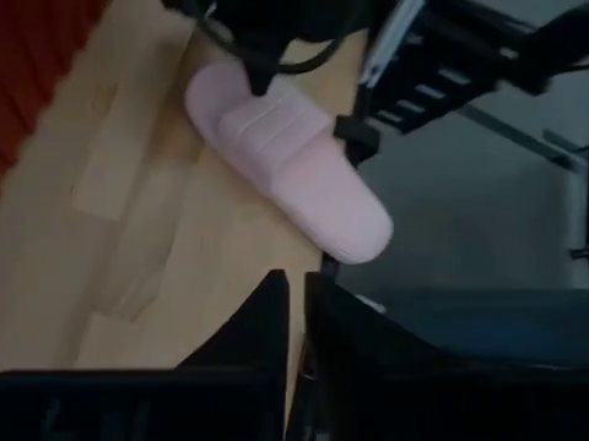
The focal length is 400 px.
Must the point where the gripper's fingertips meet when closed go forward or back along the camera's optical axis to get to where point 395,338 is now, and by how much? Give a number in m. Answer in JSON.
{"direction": "back", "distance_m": 0.041}

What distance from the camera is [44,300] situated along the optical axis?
30.7cm

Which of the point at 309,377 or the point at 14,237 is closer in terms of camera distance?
the point at 14,237

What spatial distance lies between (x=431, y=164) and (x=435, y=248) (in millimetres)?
349

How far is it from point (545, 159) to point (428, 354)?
228.2cm

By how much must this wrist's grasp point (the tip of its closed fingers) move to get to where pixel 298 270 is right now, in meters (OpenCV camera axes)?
(0.003, 0.031, 0.300)

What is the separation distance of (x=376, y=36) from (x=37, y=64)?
374 mm

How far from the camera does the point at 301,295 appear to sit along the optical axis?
40.6 centimetres

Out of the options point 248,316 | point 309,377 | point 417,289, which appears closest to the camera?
point 248,316

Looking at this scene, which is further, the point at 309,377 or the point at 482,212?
the point at 482,212

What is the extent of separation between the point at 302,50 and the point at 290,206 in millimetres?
174

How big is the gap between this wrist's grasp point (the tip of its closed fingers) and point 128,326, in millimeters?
273

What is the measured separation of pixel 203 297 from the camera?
363mm

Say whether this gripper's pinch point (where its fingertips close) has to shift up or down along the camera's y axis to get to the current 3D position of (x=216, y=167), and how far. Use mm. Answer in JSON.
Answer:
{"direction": "up", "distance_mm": 74}

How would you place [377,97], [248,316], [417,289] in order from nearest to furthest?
[248,316], [377,97], [417,289]

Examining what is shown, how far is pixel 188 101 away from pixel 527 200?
1.90 metres

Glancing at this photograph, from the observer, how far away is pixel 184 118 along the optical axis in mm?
389

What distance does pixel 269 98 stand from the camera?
401 millimetres

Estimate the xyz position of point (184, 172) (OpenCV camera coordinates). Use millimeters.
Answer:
(-107, -47, 379)

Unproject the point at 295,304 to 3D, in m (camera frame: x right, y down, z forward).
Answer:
(0.000, 0.085, 0.401)

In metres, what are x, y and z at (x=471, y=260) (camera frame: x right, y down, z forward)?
(0.720, 0.164, 1.687)

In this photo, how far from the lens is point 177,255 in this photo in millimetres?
361

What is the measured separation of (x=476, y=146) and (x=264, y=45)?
1.73 meters

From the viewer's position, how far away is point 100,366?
31.5 cm

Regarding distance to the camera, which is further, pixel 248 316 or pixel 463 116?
pixel 463 116

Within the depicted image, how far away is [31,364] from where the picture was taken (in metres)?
0.29

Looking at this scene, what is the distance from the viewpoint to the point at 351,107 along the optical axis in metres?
0.47
